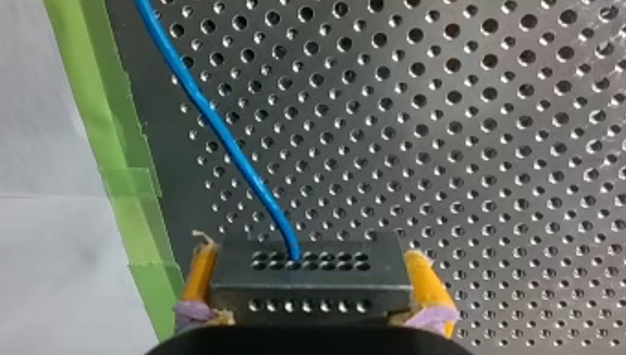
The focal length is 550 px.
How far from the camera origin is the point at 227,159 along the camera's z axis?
1.258 ft

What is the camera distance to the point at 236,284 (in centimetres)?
11.2

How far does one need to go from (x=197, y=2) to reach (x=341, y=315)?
25.9 centimetres

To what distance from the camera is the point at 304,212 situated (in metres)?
0.395

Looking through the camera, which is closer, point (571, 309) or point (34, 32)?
point (34, 32)

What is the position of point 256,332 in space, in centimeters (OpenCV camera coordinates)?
(-0.9, 2.4, 8.4)

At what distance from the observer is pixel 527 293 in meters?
0.405

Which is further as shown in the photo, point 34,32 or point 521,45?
point 34,32

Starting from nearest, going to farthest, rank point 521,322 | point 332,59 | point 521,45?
point 521,45 → point 332,59 → point 521,322

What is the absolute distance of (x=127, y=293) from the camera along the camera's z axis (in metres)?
0.471

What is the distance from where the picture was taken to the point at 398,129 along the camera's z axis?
35.1 centimetres

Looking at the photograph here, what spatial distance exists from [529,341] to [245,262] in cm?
37.9

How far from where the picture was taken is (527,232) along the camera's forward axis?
0.378m

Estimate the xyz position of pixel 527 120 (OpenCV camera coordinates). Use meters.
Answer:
(0.130, -0.034, 0.339)

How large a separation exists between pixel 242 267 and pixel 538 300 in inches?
13.70

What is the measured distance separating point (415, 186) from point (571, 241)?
11.3 centimetres

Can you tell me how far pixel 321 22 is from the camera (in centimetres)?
32.2

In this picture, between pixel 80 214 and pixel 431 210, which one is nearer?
pixel 431 210

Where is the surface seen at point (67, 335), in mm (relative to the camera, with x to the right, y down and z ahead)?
(-232, 149, 519)

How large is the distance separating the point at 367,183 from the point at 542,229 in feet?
0.395

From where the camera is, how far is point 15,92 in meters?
0.385

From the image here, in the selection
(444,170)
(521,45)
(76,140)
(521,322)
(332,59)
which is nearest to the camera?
(521,45)

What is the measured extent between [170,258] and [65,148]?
0.377ft
